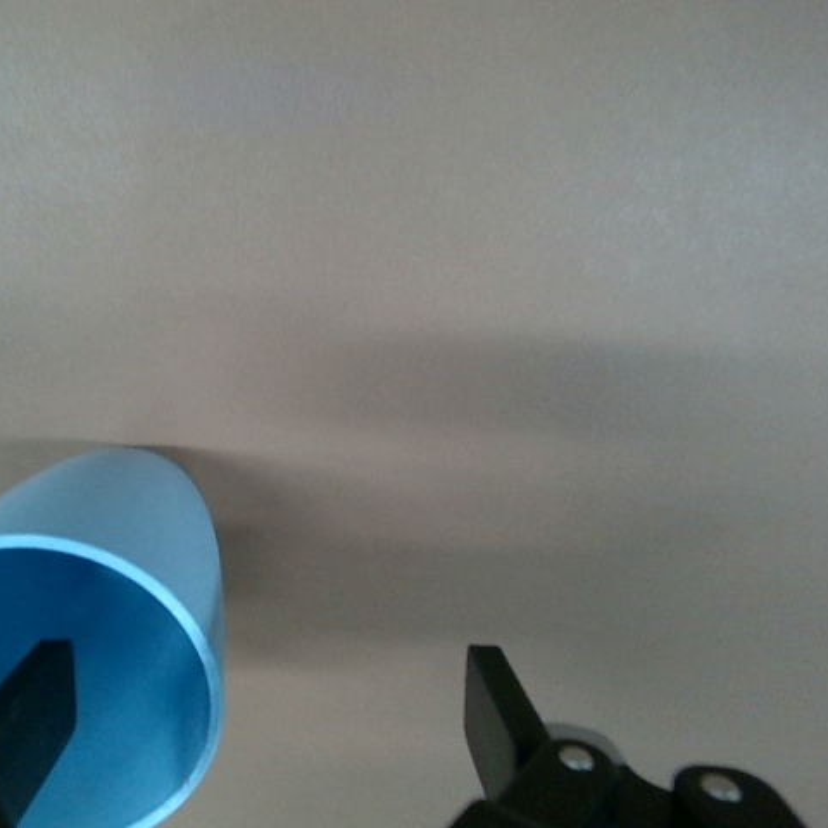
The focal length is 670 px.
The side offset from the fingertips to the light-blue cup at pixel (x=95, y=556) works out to 3.5 centimeters to the left.
